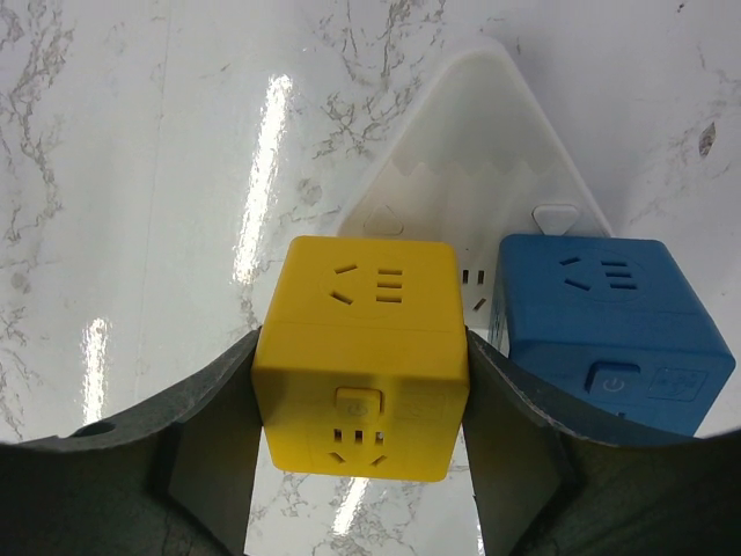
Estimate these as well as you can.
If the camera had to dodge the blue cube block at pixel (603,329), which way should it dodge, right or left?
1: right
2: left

2

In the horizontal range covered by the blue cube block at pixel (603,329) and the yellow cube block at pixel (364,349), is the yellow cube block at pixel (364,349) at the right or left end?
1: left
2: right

1

